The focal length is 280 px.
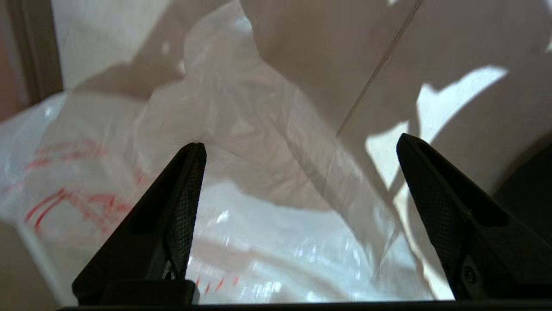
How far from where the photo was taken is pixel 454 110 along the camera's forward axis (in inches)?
8.51

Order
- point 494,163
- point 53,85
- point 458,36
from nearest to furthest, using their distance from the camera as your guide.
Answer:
point 458,36
point 494,163
point 53,85

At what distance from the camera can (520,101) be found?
201 mm

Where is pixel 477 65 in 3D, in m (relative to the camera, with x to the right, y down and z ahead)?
(0.143, -0.066, 0.198)

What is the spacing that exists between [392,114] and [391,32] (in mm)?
63

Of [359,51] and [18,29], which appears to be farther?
[18,29]

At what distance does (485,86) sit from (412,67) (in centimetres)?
5.3

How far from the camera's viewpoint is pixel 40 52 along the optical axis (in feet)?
0.96

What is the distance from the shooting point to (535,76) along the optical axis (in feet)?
0.63

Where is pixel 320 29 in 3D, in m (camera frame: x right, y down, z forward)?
(0.037, -0.103, 0.223)

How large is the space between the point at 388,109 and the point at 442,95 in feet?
0.13

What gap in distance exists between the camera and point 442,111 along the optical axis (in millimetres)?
219

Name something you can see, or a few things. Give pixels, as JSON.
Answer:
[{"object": "new bag", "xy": [241, 172]}]

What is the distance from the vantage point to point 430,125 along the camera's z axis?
0.741 ft

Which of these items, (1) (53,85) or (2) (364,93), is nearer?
(2) (364,93)

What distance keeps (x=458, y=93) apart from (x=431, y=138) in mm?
39

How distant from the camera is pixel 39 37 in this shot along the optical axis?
28.5 cm

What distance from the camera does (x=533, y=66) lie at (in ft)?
0.62
